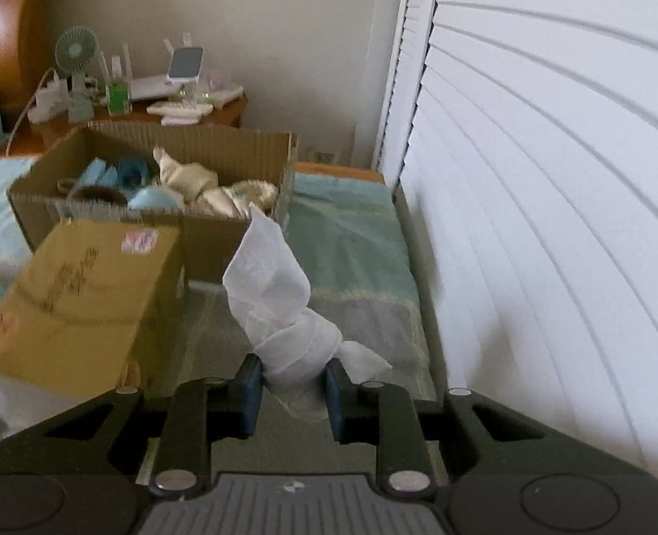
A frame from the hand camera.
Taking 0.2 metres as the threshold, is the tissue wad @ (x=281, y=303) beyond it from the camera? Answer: Nope.
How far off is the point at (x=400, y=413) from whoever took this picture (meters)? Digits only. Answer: 0.082
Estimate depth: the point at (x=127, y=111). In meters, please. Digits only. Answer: 0.714
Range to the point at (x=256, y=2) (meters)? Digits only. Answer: 0.752
